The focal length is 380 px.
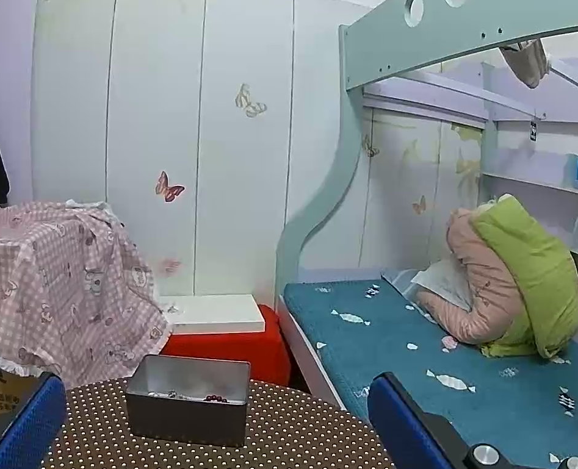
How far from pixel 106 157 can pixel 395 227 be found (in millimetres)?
1400

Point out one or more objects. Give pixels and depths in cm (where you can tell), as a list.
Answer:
- blue bed (461, 374): 108.2 cm
- open grey tin (188, 401)
- pink checked cloth (34, 276): 77.4 cm
- red box (226, 349): 140.1 cm

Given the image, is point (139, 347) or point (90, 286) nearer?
point (90, 286)

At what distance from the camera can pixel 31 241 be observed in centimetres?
78.9

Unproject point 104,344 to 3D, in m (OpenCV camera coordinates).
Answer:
(-0.643, 0.385, 1.174)

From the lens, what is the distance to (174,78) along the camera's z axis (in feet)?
4.832

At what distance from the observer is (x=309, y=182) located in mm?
1716

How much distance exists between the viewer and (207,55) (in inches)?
58.56

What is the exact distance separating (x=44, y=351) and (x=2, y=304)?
0.553 feet

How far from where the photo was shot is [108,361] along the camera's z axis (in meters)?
1.178

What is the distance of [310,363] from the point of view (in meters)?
1.248

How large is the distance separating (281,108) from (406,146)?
65.0 cm

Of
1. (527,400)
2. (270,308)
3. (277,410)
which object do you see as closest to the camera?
(277,410)

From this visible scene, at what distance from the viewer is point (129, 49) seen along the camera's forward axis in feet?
4.566

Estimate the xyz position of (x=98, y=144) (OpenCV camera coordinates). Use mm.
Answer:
(-797, -405, 1442)

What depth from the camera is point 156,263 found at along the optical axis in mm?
1615

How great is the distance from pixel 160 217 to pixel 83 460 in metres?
1.343

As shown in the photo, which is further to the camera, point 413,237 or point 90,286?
point 413,237
